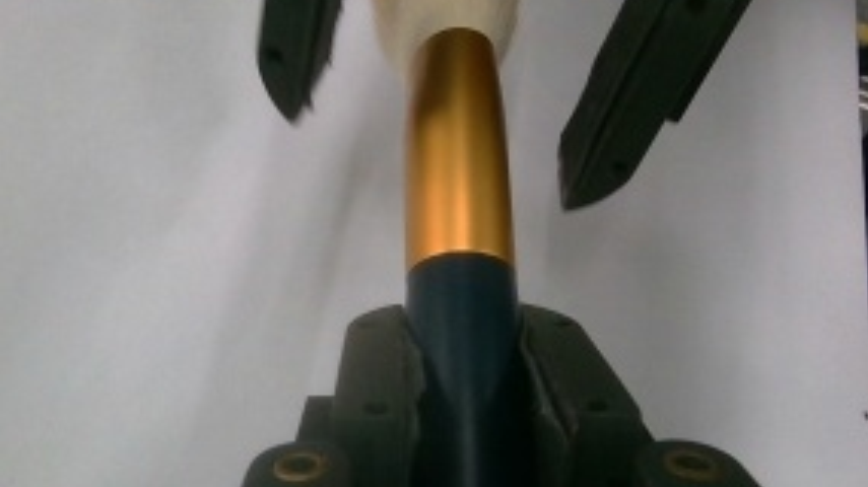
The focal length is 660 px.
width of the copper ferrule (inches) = 0.5
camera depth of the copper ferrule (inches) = 3.7
